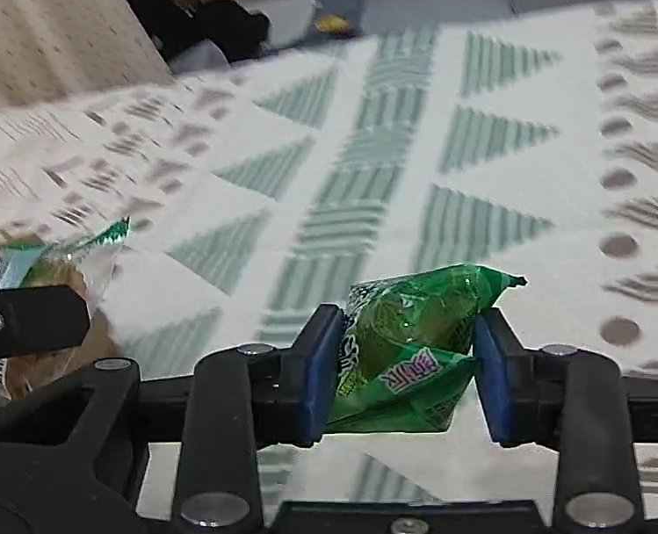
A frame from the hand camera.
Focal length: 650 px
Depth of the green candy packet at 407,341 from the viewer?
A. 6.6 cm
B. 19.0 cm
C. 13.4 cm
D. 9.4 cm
C.
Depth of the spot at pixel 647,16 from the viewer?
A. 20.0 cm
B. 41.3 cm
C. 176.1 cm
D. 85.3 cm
B.
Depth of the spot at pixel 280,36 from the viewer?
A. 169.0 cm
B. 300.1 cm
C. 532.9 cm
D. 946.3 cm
A.
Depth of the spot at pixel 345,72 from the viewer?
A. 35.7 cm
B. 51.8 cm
B.
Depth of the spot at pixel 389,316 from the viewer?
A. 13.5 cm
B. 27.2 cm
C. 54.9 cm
A.
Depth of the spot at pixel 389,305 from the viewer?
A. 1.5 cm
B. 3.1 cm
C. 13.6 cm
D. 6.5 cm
C.
